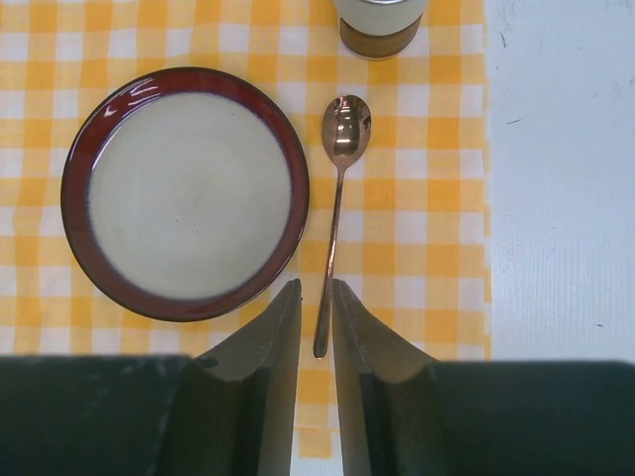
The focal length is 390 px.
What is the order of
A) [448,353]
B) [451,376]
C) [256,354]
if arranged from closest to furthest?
[451,376] → [256,354] → [448,353]

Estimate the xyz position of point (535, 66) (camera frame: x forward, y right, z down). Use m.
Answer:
(0.310, 0.175, -0.143)

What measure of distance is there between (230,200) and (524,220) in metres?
0.235

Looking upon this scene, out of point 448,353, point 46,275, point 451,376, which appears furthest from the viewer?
point 46,275

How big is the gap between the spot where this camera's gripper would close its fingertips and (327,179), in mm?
179

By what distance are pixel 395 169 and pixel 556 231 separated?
13.6 centimetres

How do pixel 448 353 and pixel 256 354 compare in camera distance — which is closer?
pixel 256 354

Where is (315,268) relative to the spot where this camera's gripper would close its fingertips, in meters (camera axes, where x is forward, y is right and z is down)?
(0.163, -0.002, 0.003)

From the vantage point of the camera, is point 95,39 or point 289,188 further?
point 95,39

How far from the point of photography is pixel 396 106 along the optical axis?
1.028ft

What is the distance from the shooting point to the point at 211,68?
0.306m

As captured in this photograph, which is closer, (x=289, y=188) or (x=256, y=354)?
(x=256, y=354)

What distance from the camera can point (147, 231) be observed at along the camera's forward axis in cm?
31.7

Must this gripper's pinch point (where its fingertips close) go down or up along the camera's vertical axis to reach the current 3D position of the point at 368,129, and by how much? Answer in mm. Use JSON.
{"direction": "up", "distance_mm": 107}

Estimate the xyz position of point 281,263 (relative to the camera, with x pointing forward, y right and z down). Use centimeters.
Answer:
(29.7, -2.9, 1.5)

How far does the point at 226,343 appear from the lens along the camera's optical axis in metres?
0.085

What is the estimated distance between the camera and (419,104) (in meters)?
0.312

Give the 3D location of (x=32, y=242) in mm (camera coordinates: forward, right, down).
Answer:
(325, -243, -1)

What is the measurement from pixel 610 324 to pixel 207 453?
1.159 ft

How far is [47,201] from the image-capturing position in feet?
1.072

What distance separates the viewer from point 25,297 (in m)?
0.323

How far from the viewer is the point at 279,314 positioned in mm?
105

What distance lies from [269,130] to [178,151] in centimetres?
7.8

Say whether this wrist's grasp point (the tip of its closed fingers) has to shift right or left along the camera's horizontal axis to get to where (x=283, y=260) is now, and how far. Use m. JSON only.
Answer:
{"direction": "left", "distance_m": 0.026}

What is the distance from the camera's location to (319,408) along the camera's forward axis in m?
0.306

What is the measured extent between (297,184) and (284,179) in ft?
0.045

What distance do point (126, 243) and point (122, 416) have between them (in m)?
0.321
